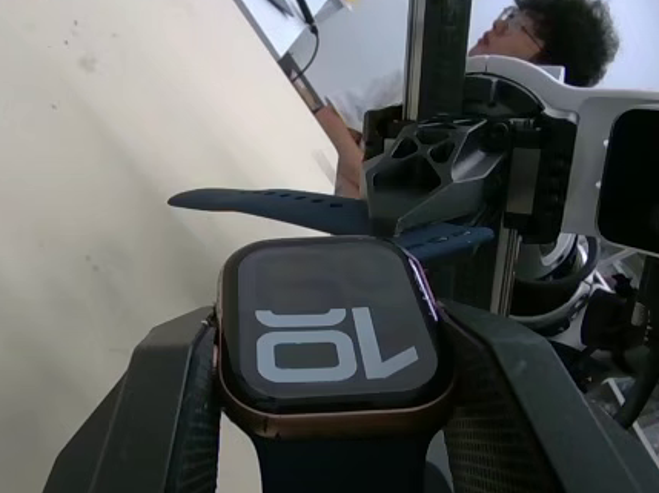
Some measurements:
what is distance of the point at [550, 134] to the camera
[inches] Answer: 6.9 in.
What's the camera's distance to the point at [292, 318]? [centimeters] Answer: 9.2 cm.
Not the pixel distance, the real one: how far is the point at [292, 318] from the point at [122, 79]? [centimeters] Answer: 23.2 cm.
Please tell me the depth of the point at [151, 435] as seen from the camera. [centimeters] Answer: 6.2 cm.
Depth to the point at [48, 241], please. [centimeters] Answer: 18.9 cm.
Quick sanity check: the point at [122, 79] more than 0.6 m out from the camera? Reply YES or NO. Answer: NO.
